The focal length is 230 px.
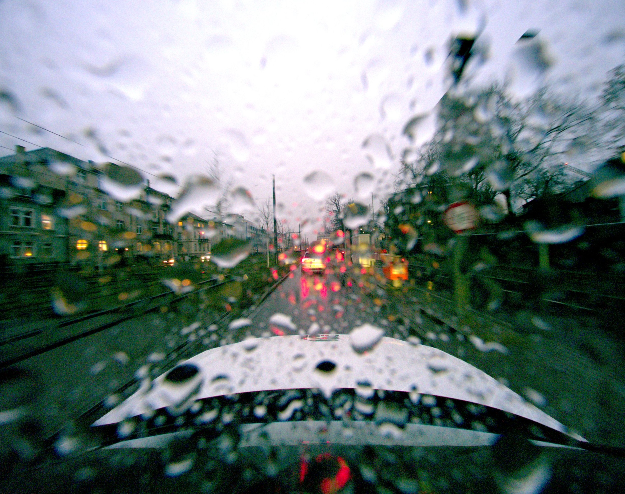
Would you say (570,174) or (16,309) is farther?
(570,174)

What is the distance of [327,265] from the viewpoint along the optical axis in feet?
47.3

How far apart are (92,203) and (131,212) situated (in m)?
8.45

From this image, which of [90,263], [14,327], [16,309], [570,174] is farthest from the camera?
[90,263]

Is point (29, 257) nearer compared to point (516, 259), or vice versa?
point (516, 259)

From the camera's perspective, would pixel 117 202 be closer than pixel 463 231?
No

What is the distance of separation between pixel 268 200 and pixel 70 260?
124 feet

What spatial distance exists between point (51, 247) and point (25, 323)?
42157mm

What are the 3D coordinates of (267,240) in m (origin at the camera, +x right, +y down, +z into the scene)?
(-4.11, -0.44, 19.25)

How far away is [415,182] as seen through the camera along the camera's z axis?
4259 mm

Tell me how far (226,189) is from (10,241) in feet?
123

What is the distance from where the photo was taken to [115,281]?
587 inches

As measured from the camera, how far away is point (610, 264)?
9.04 meters

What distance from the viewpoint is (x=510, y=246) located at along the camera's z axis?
44.9 feet

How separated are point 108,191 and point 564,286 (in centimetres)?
5895

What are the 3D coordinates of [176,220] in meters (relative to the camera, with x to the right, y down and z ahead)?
(-42.62, -7.64, 71.01)

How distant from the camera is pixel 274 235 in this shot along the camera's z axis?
25537mm

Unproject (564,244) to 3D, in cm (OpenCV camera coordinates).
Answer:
(1140, -6, 1075)

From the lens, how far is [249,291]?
818 cm

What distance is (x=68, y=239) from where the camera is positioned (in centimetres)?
3547

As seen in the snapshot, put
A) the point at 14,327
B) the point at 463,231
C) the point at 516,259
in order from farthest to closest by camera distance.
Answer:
1. the point at 516,259
2. the point at 14,327
3. the point at 463,231

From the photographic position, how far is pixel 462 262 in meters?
17.7

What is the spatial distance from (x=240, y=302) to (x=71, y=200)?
158 feet
